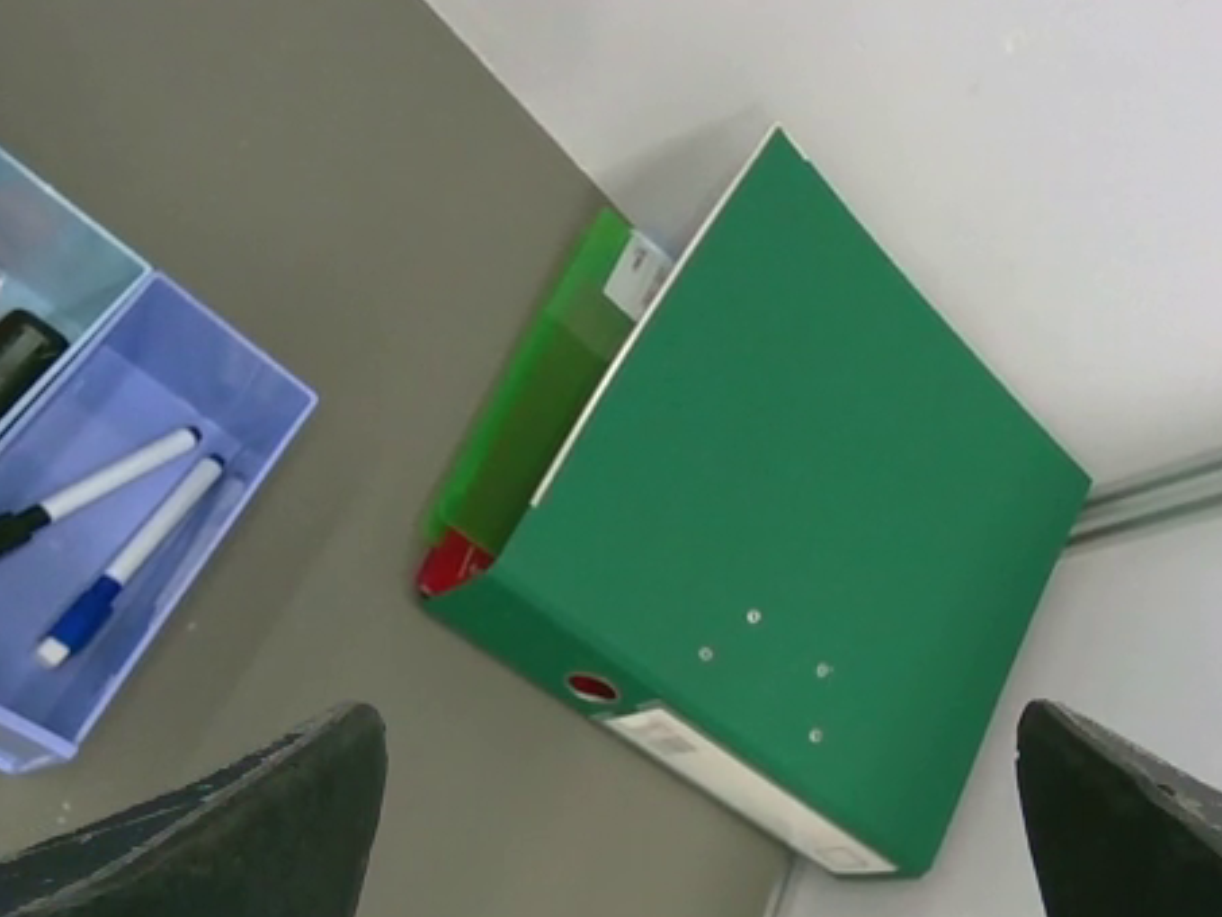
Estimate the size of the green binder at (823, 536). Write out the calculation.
Actual size ≈ 29.6 cm
Edge pixels: (657, 756), (965, 349)
Apparent size = √((965 − 657)² + (756 − 349)²) = 510 px
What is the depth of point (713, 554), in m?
0.53
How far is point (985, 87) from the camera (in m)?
0.53
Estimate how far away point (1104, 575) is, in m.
0.68
